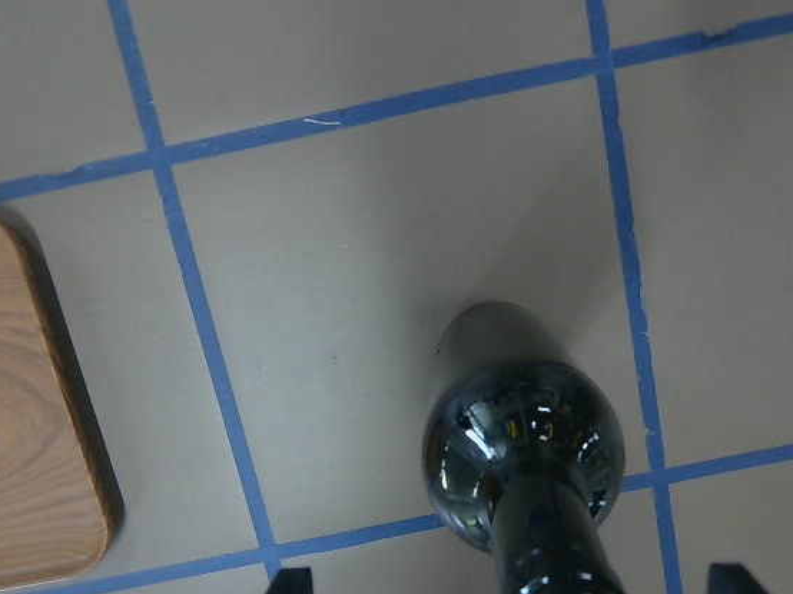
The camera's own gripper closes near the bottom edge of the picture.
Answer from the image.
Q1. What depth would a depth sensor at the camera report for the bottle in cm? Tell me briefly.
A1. About 20.9 centimetres from the camera.

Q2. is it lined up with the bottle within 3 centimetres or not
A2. yes

